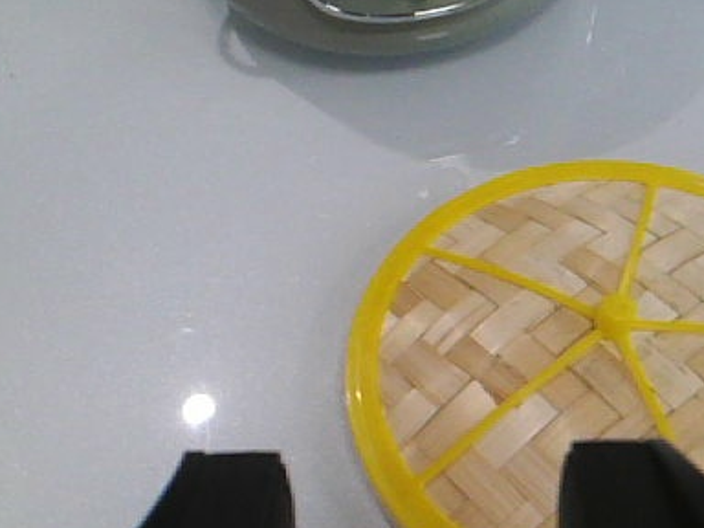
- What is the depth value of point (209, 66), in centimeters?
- Estimated at 54.3 cm.
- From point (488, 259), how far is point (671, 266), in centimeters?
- I'd say 7.8 cm.
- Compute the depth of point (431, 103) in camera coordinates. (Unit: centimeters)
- Its depth is about 50.3 cm.
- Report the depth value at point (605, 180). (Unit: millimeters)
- Point (605, 180) sits about 425 mm away.
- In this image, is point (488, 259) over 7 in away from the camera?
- yes
